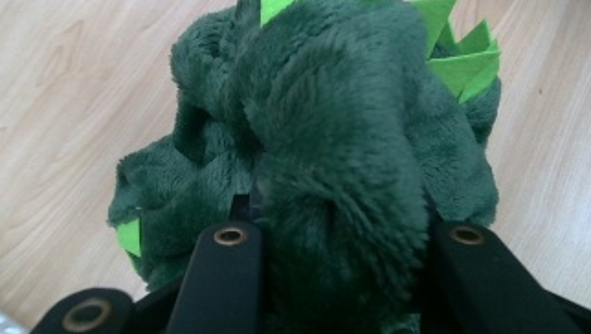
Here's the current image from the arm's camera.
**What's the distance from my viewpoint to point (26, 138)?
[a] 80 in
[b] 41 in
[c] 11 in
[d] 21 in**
[c]

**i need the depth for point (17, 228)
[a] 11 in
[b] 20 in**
[a]

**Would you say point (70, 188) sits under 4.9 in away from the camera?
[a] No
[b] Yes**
[a]

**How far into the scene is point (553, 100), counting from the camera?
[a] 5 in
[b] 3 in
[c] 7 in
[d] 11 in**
[d]

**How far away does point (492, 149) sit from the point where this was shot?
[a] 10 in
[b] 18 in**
[a]

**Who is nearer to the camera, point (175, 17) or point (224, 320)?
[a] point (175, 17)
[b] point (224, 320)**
[b]

